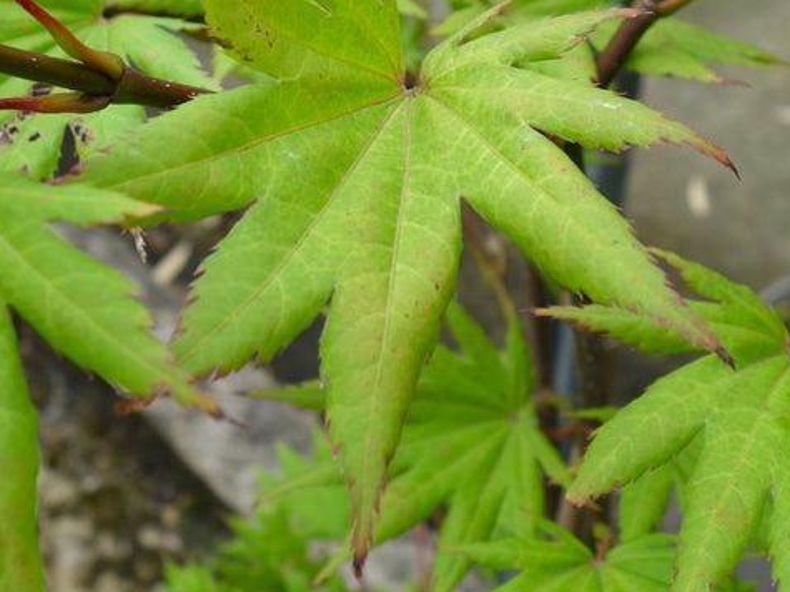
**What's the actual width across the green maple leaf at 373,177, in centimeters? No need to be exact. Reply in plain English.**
To grasp the green maple leaf at 373,177, the gripper must open about 8 centimeters.

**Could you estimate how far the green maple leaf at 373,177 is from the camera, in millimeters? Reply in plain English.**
The green maple leaf at 373,177 is at a depth of 255 millimeters.

